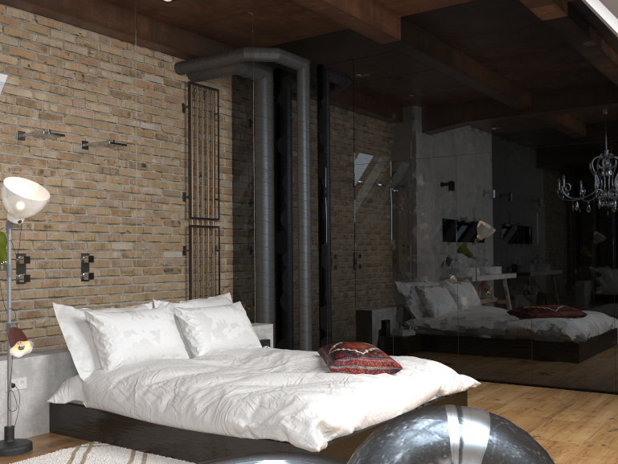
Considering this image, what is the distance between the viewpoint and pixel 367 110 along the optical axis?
696cm

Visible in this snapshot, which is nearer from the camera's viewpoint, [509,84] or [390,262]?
[509,84]

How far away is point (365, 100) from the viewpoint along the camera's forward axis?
6.98m

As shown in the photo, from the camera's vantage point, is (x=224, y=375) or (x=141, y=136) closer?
(x=224, y=375)

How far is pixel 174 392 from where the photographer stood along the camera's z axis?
3991mm

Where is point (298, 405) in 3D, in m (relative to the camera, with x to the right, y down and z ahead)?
(-0.05, 0.86, 3.51)

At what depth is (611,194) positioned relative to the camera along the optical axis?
5653 millimetres

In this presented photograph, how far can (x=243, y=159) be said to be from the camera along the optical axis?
6495 mm

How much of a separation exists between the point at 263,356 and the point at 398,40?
3454 mm

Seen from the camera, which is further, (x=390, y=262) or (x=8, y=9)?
(x=390, y=262)

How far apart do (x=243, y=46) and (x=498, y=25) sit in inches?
89.5

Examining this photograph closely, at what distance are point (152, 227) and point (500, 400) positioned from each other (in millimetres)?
2984

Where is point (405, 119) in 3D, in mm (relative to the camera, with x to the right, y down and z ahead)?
(910, -1060, 6723)

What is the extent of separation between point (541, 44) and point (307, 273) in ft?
9.82

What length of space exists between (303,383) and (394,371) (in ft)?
1.89

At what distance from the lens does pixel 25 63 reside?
4.71 m

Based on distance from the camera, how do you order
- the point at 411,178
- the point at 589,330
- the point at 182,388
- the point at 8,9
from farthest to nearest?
the point at 411,178 > the point at 589,330 > the point at 8,9 > the point at 182,388

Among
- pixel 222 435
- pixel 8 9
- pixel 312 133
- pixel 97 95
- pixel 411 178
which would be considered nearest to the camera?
pixel 222 435

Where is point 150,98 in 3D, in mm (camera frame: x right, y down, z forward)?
(-1238, -1043, 5595)

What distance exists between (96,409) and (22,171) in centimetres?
162

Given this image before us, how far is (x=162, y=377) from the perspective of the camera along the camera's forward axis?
14.1 ft

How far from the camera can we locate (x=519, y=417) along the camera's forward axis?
480 cm

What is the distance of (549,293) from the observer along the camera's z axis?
5916 millimetres
